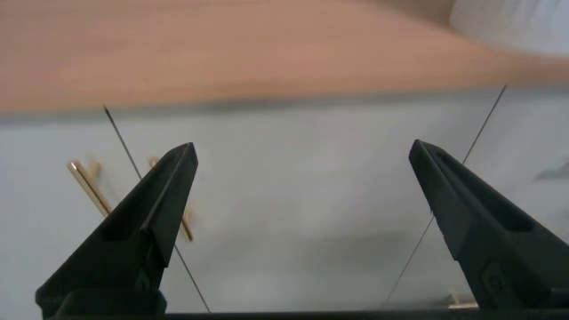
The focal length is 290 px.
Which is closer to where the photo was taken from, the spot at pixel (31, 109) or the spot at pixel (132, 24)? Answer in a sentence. Comparing the spot at pixel (31, 109) with the spot at pixel (132, 24), the nearer to the camera is the spot at pixel (31, 109).
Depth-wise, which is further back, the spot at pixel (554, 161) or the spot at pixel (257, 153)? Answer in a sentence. Between the spot at pixel (554, 161) and the spot at pixel (257, 153), the one lying at greater depth is the spot at pixel (554, 161).
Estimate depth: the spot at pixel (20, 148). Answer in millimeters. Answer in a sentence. Relative to the camera, the spot at pixel (20, 148) sits at a depth of 287 millimetres.
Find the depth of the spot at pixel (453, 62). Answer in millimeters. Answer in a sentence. From where the picture was taken, the spot at pixel (453, 62) is about 272 millimetres away.
